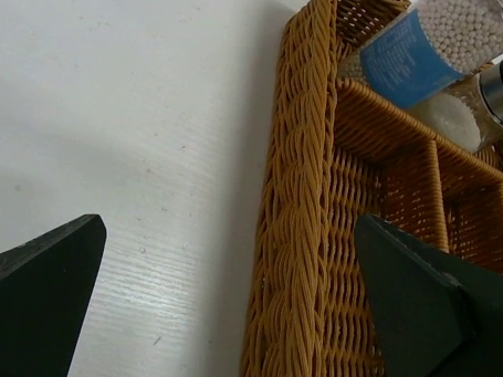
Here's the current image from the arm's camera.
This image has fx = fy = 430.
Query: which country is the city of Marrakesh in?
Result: Morocco
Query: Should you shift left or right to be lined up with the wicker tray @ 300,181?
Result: right
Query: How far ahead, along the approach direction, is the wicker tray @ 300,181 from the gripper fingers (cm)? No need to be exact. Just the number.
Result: 6
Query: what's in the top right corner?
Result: It's a clear container with a blue label, full of small pale round beads or sticks.
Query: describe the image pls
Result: A gripper's two dark fingers straddle the woven edge of a brown wicker basket with compartments, which sits on a whitish surface and holds a few containers.
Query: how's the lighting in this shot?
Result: Dim and a bit uneven
